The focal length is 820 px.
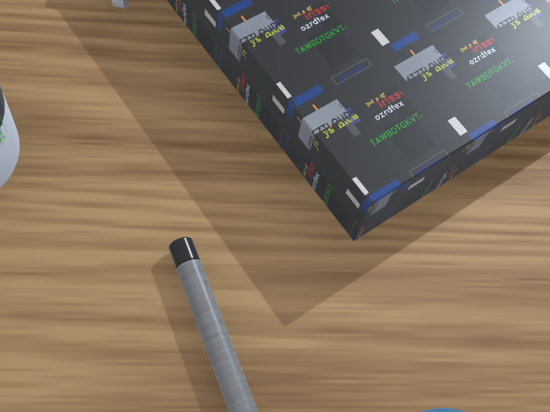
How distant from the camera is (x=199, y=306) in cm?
42.2

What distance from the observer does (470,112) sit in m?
0.444

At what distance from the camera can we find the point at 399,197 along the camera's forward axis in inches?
17.33

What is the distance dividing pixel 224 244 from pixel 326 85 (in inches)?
4.03

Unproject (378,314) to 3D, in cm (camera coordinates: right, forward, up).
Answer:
(5.6, 44.2, -5.8)

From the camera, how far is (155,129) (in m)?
0.478

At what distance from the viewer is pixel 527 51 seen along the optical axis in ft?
1.525

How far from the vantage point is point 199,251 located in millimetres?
448

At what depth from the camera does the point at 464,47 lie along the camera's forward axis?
0.462 metres

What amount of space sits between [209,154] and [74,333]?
126mm

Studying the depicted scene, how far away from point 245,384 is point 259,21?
0.197m

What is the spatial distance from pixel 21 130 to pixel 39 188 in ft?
0.126

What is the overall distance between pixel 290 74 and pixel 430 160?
0.288ft

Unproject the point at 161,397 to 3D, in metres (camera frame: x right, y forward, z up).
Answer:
(-0.057, 0.413, -0.096)

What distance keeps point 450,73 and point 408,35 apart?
32 millimetres

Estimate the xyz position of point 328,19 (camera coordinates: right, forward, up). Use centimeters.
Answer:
(3.0, 46.2, 10.5)

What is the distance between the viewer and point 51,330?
423mm

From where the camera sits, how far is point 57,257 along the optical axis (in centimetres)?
43.9
